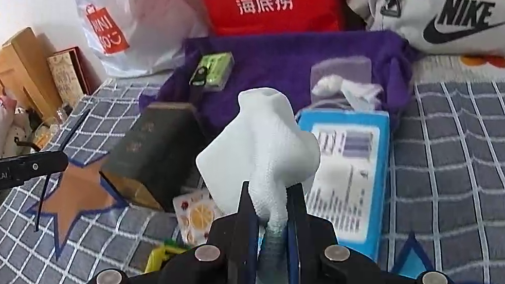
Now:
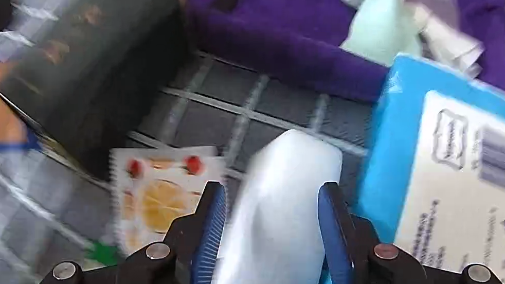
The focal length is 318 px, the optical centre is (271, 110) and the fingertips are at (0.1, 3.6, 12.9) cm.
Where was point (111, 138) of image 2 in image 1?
[172, 191]
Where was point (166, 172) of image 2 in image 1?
[201, 201]
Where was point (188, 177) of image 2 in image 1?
[212, 200]
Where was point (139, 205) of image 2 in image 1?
[190, 220]
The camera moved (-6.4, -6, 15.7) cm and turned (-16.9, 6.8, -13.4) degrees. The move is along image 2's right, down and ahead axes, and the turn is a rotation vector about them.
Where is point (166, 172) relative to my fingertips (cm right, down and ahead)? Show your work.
Same point in image 1: (201, 201)
Lens distortion: small
Without the rotation = (201, 201) rotated by (16.9, -6.8, 13.4) degrees = (155, 84)
Parallax in y = 84 − 172 = -88 px
Pixels from centre = 84 − 110 = -26 px
Depth = (focal length × move down − pixels from centre × move ahead) ÷ parallax = (318 × (-6) − (-26) × 15.7) ÷ (-88) = (-1908 − (-408.2)) ÷ (-88) = -1499.8 ÷ (-88) = 17.0 cm
Right of the camera ≈ -5.9 cm
Down from the camera ≈ 3.5 cm
Offset = (right, down, depth) − fingertips = (-5.9, 3.5, 17.0) − (0.1, 3.6, 12.9) = (-6.0, -0.1, 4.1) cm
Is that point where the fingertips would close? no
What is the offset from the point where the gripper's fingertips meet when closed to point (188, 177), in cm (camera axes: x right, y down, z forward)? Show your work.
Same point in image 1: (212, 200)
Lens distortion: small
Without the rotation = (212, 200) rotated by (16.9, -6.8, 13.4) degrees = (166, 86)
Parallax in y = 86 − 177 = -91 px
Pixels from centre = 86 − 110 = -24 px
Depth = (focal length × move down − pixels from centre × move ahead) ÷ parallax = (318 × (-6) − (-24) × 15.7) ÷ (-91) = (-1908 − (-376.8)) ÷ (-91) = -1531.2 ÷ (-91) = 16.8 cm
Right of the camera ≈ -4.6 cm
Down from the camera ≈ 3.7 cm
Offset = (right, down, depth) − fingertips = (-4.6, 3.7, 16.8) − (0.1, 3.6, 12.9) = (-4.7, 0.1, 3.9) cm
Is that point where the fingertips would close? no
